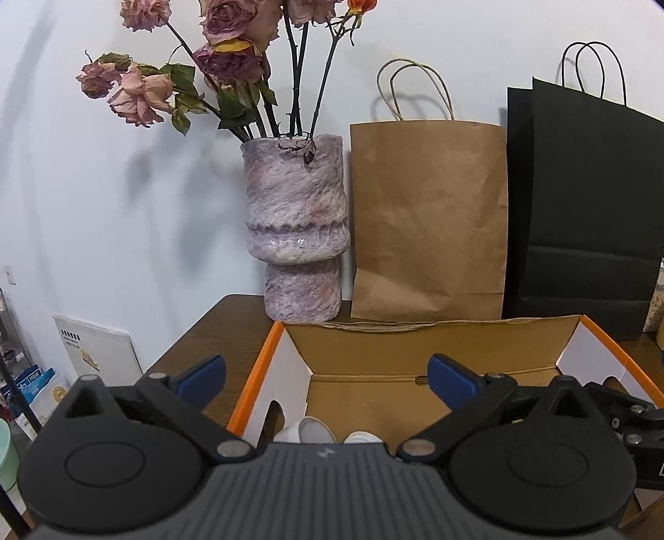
**What's the camera's distance to the brown paper bag seen at (427, 224) in centimetres? No need to be exact.**
38

**Please determine how far apart the purple vase seen at (295, 233) and the open cardboard box seen at (440, 343) are. I need it in centimetres. No need to be exact.**
20

**In terms of depth, which comes first from the camera: the purple vase seen at (295, 233) or the open cardboard box seen at (440, 343)?**
open cardboard box

**Tell me how far it is between the brown paper bag seen at (427, 224) and the point at (546, 137). I need it in centimetres. No need to be exact.**
19

